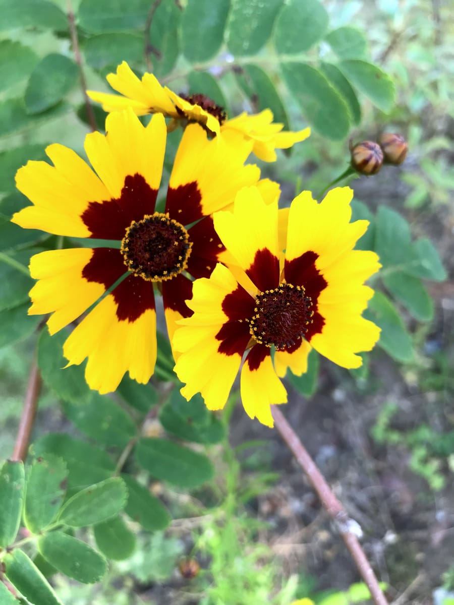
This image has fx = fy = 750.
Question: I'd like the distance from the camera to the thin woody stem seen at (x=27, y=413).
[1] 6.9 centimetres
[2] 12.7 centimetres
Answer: [2] 12.7 centimetres

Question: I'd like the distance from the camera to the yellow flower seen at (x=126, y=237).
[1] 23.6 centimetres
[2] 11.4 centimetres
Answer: [2] 11.4 centimetres

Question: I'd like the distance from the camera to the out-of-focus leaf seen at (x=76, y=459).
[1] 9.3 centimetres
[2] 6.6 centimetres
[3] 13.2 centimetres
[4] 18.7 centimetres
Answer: [3] 13.2 centimetres

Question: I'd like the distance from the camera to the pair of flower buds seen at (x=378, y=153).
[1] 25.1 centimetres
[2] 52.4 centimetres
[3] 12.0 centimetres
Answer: [3] 12.0 centimetres

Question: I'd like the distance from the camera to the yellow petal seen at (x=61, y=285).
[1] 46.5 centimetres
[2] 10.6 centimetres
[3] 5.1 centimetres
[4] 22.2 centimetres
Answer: [2] 10.6 centimetres

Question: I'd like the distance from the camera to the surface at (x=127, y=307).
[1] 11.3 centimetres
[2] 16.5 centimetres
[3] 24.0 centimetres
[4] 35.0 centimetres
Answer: [1] 11.3 centimetres

